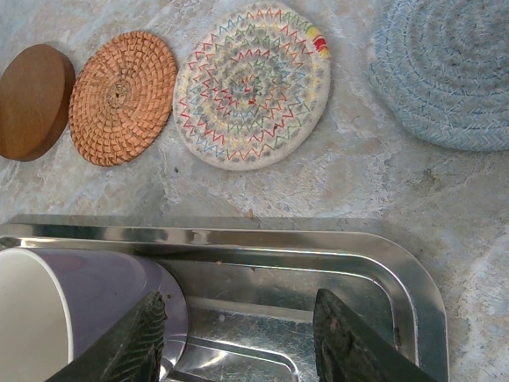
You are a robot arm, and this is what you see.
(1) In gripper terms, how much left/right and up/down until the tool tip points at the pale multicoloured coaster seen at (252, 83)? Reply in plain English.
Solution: Translate 9 mm to the right and 36 mm up.
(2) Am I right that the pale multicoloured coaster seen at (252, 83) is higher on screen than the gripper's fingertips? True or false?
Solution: True.
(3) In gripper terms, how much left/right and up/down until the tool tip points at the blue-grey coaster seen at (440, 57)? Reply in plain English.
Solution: Translate 96 mm to the right and 56 mm up.
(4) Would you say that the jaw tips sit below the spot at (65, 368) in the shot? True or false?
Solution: False.
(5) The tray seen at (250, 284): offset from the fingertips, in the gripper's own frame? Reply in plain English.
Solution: The hand-frame displacement from the fingertips to the tray seen at (250, 284) is 8 mm to the right, 62 mm down and 78 mm forward.
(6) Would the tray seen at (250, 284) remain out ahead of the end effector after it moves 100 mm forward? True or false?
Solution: false
